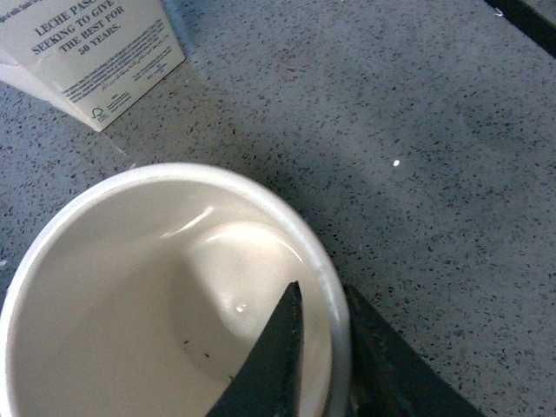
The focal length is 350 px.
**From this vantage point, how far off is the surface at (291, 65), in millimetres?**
218 millimetres

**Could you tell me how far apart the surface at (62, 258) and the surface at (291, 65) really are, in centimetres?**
17.4 centimetres

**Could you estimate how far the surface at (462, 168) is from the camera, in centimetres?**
19.4 centimetres

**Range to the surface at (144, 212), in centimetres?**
11.3 centimetres

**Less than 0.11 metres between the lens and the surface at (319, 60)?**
no

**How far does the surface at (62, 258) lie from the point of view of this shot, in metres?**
0.100 metres

